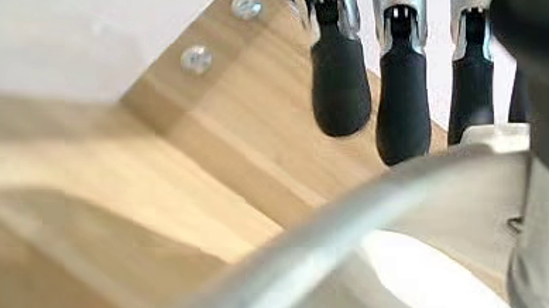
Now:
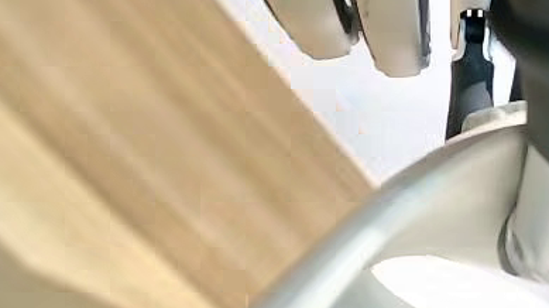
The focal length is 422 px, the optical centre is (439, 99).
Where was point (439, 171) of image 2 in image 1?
moved
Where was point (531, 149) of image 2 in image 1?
on the gripper
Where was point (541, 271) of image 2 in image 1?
on the gripper
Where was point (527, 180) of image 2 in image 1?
on the gripper
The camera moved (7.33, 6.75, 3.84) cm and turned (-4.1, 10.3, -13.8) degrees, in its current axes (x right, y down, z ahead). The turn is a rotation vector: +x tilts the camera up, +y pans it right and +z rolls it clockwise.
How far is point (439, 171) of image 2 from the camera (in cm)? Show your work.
In image 1: it moved, so can't triangulate
Estimated depth ≈ 8.1 cm
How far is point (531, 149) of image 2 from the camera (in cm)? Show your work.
In image 1: it moves with the camera, so can't triangulate
Estimated depth ≈ 7.4 cm
